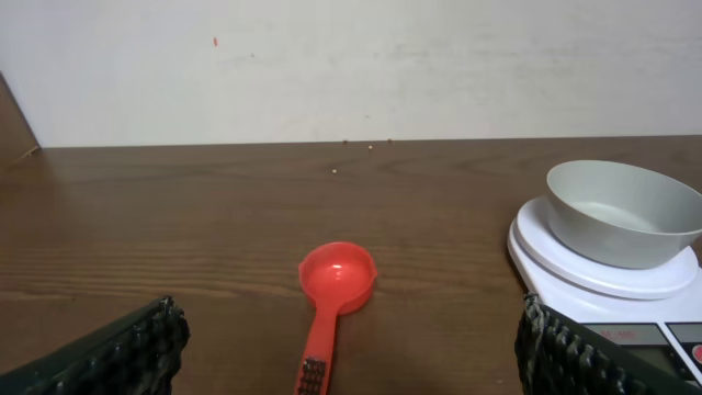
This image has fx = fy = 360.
Q1. How far back from the lens is the spot at column 280, row 77 (m)?
A1. Maybe 0.557m.

Q2. So how far away from us is the spot at column 421, row 23 in this picture (m)?
A2. The spot at column 421, row 23 sits about 0.519m away.

Q3. Find the distance between the spot at column 180, row 136 and the camera. Answer in m.
A3. 0.608m.

Q4. Camera distance of the spot at column 126, row 19 (m)?
A4. Close to 0.513m.

Q5. Where along the depth axis is the spot at column 597, row 305, counting from the camera (m)?
A5. Looks like 0.274m.

Q6. distance from camera to the spot at column 436, row 297 (m)?
A6. Close to 0.313m.

